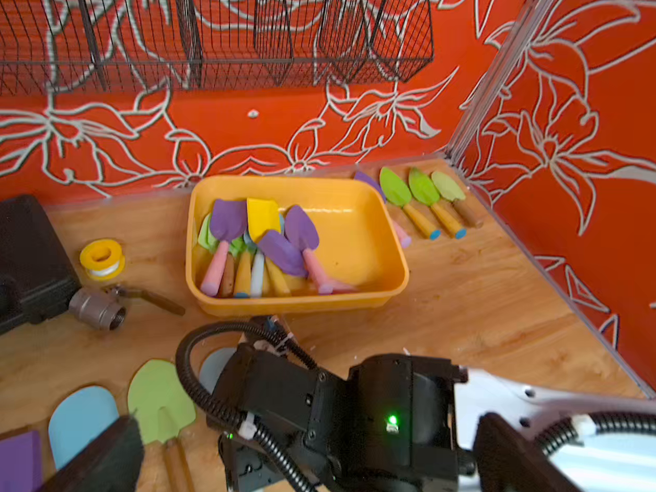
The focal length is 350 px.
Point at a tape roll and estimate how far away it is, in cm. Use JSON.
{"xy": [102, 259], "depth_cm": 56.7}
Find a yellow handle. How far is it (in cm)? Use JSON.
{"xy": [430, 232], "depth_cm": 72.8}
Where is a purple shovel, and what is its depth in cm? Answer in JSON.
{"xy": [228, 224], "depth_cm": 62.2}
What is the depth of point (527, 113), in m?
0.801
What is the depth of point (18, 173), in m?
0.574
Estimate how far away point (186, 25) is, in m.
0.505
